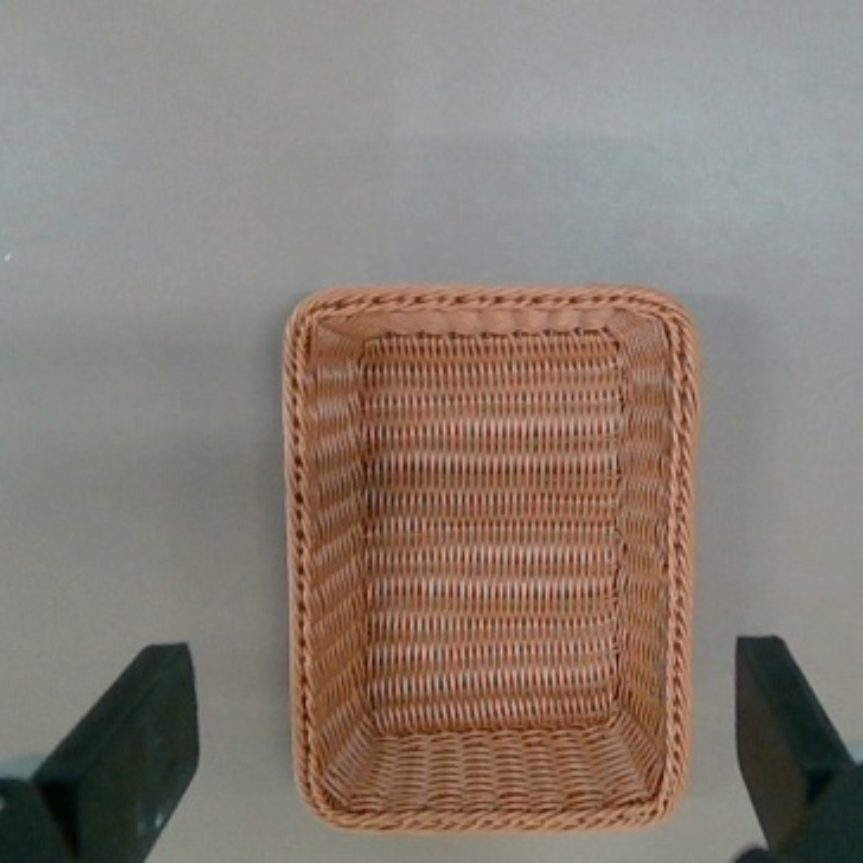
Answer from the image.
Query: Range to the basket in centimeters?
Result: 59.7
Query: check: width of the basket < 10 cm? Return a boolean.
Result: false
